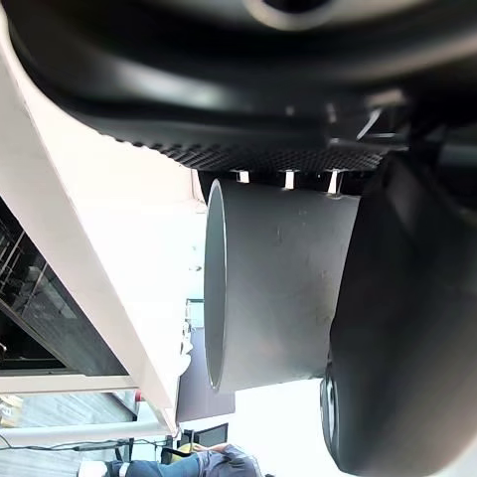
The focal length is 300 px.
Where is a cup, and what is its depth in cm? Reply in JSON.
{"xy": [280, 289], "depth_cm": 8.6}
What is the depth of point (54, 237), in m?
0.211
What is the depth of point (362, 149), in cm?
6.0
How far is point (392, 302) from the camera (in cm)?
5.5
